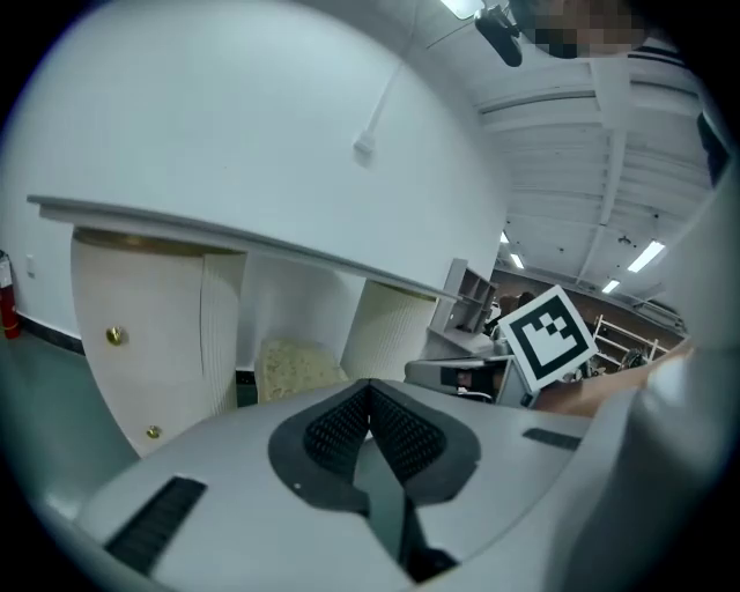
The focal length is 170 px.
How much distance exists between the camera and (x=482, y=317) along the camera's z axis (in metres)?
2.103

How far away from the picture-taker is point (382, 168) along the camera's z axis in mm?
876

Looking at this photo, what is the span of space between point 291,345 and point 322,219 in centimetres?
60.2

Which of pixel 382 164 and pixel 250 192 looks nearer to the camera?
pixel 250 192

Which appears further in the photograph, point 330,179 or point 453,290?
point 453,290

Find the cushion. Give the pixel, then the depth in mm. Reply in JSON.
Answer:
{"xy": [296, 368], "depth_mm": 480}

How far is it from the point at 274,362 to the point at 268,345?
4.07 inches

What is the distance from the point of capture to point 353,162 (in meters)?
0.778

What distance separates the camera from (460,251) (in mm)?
1622

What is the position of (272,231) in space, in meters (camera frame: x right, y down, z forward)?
(-0.435, -0.293, 0.699)

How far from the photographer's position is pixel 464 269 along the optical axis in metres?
1.593

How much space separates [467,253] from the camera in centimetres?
171.9

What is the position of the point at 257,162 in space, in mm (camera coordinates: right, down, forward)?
(-476, -574, 557)

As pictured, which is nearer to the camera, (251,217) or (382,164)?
(251,217)

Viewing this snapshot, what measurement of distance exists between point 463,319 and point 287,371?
205.7cm

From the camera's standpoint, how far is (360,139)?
710mm

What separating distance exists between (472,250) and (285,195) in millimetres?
1892

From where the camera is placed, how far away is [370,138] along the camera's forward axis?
74.1cm
